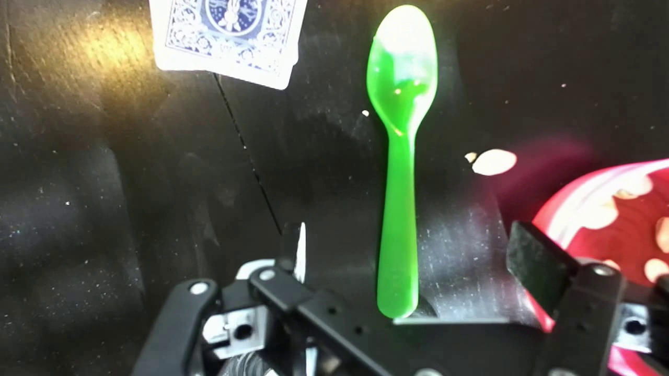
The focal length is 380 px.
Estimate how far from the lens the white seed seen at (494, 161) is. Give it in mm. 201 millimeters
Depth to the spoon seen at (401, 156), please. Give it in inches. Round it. 8 inches
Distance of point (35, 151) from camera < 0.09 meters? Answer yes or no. no
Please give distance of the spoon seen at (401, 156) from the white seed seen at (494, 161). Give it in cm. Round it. 5 centimeters
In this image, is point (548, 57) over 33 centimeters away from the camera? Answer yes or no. no
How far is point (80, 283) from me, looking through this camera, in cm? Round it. 21 centimeters
